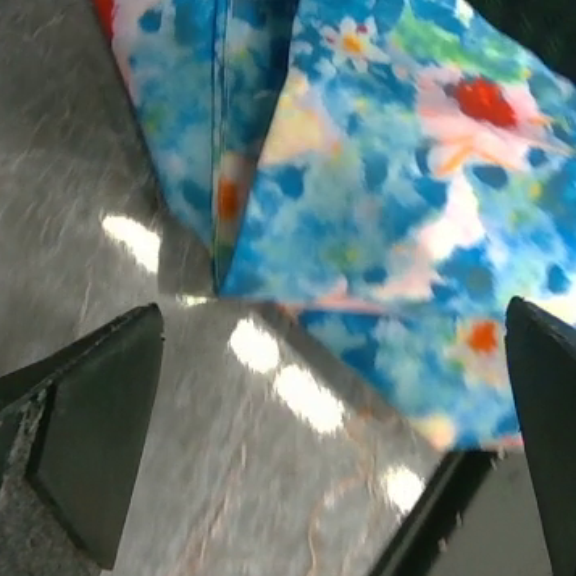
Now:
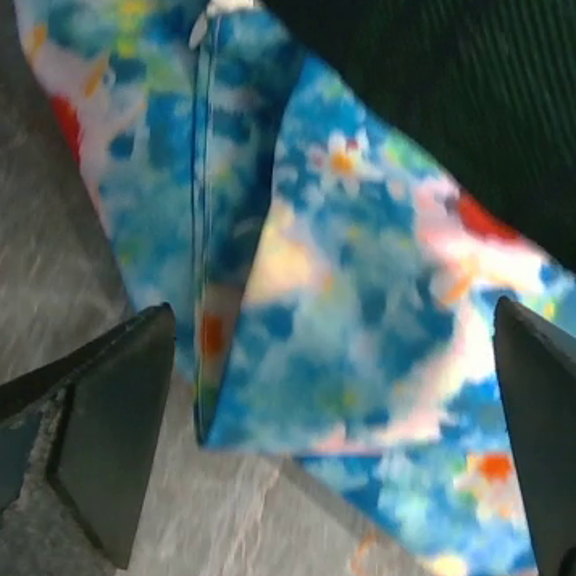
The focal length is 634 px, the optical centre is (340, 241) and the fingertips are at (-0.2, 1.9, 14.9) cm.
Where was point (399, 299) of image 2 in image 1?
[399, 167]
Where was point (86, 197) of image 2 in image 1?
[116, 69]
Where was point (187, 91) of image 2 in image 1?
out of view
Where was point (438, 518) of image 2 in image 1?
[428, 379]
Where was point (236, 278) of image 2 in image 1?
[250, 147]
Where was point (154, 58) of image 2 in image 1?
out of view
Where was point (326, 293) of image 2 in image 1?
[334, 157]
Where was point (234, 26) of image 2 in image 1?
out of view
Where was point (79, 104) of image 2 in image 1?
out of view
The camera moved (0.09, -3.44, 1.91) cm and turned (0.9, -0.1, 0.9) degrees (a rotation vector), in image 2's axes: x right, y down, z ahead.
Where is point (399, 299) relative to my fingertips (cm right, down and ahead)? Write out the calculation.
In image 1: (399, 167)
Lens distortion: small
Corrected for the turn = (399, 167) rotated by (-0.9, 0.1, -0.9) degrees = (399, 176)
Disparity in y = 176 − 299 = -123 px
Pixels from centre = 176 − 241 = -65 px
Depth = (focal length × move down − pixels from centre × move ahead) / disparity = (634 × (-3.44) − (-65) × 1.91) / (-123) = (-2180.96 − (-124.15)) / (-123) = -2056.81 / (-123) = 16.7 cm
Right of the camera = (x − centre x) × depth / focal length = (399 − 340) × 16.7 / 634 = 1.6 cm
Down from the camera = (y − centre y) × depth / focal length = (299 − 241) × 16.7 / 634 = 1.5 cm
Offset = (right, down, depth) − fingertips = (1.6, 1.5, 16.7) − (-0.2, 1.9, 14.9) = (1.8, -0.4, 1.8) cm
Between the fingers? maybe
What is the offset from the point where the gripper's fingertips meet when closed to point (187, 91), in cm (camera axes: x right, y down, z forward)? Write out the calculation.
In image 1: out of view, so can't triangulate
Depth ≈ 16.2 cm
Right of the camera = (x − centre x) × depth / focal length = (187 − 340) × 16.2 / 634 = -3.9 cm
Down from the camera = (y − centre y) × depth / focal length = (91 − 241) × 16.2 / 634 = -3.8 cm
Offset = (right, down, depth) − fingertips = (-3.9, -3.8, 16.2) − (-0.2, 1.9, 14.9) = (-3.7, -5.7, 1.3) cm
Between the fingers? no
